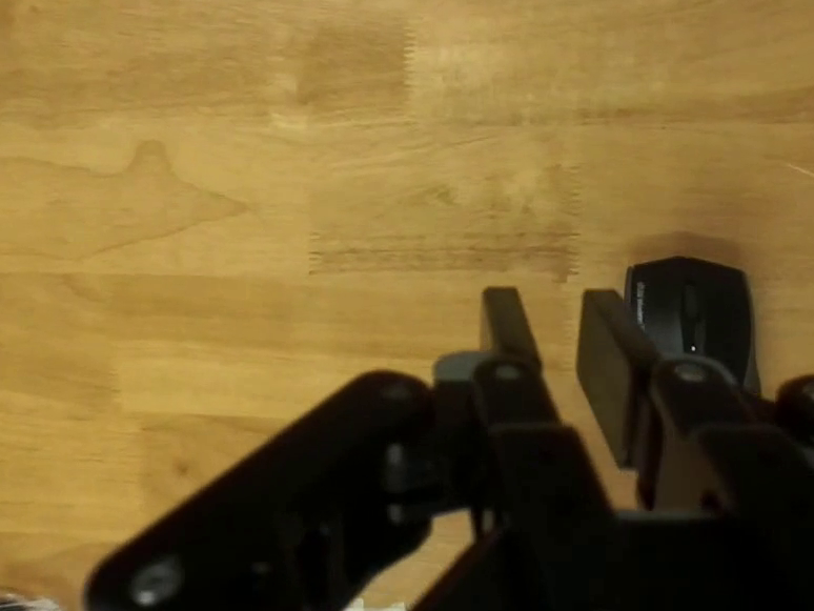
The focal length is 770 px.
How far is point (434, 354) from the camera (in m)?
0.40
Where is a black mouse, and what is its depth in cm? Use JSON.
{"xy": [686, 293], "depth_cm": 34.7}
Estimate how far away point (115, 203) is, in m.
0.42
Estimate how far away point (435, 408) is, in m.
0.12
